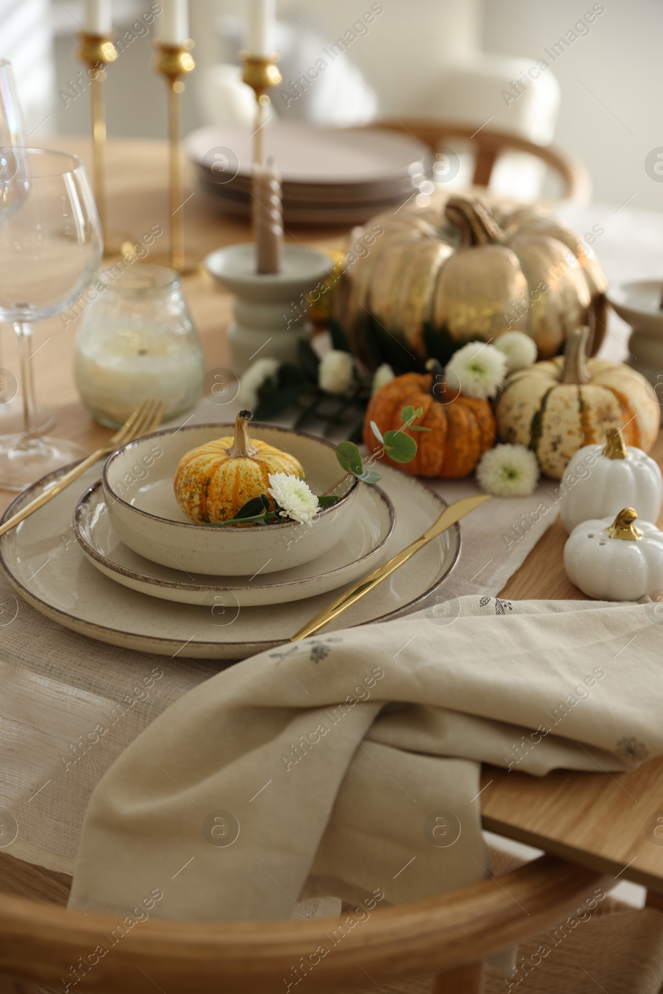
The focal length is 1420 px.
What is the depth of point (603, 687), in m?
0.848
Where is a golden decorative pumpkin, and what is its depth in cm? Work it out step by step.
Position in the image: (468, 284)
Edges: (337, 296), (601, 270)
Apparent span = sqrt((601 - 337)**2 + (296 - 270)**2) = 265 px
True span ~ 23.1 cm
Distance from the camera = focal length * true span / apparent span = 1420 * 23.1 / 265 = 123.8 cm
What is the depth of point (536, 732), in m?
0.832
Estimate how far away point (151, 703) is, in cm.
87.1
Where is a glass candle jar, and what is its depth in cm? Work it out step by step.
Position in the image: (137, 346)
Edges: (121, 424), (141, 264)
Apparent span = sqrt((141 - 121)**2 + (424 - 264)**2) = 161 px
True span ~ 13.2 cm
Distance from the camera = focal length * true span / apparent span = 1420 * 13.2 / 161 = 116.4 cm
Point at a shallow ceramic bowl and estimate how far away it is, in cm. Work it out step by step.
Position in the image: (211, 544)
Edges: (105, 498), (354, 516)
Apparent span = sqrt((354 - 105)**2 + (516 - 498)**2) = 250 px
True span ~ 16.1 cm
Distance from the camera = focal length * true span / apparent span = 1420 * 16.1 / 250 = 91.4 cm
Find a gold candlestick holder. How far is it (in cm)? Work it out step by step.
Position in the image: (172, 76)
Edges: (174, 46), (178, 270)
Apparent span = sqrt((178 - 174)**2 + (270 - 46)**2) = 224 px
True span ~ 24.2 cm
Distance from the camera = focal length * true span / apparent span = 1420 * 24.2 / 224 = 153.4 cm
